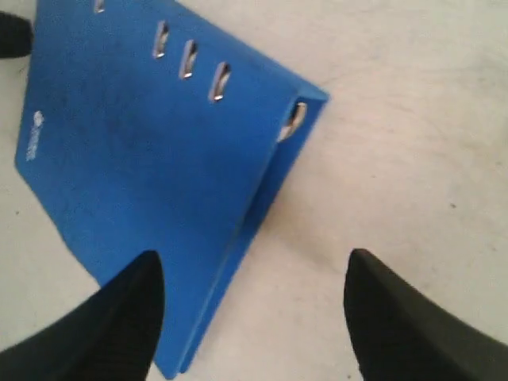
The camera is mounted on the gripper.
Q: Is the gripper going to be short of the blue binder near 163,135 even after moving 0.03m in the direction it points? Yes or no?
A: yes
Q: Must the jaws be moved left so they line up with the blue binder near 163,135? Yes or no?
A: yes
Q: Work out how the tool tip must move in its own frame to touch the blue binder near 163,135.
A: left 0.036m / up 0.030m / forward 0.057m
